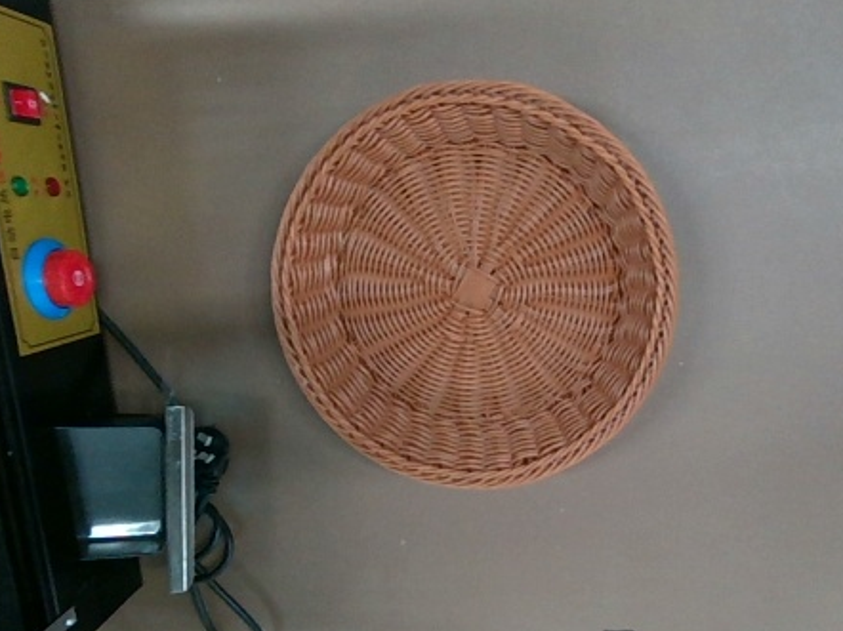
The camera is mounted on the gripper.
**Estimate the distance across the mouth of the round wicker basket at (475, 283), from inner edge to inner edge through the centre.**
10.9 inches

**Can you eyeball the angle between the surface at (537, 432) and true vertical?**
44°

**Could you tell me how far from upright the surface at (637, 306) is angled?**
32°

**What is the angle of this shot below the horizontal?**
77°

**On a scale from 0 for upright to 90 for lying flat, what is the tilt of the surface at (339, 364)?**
45°

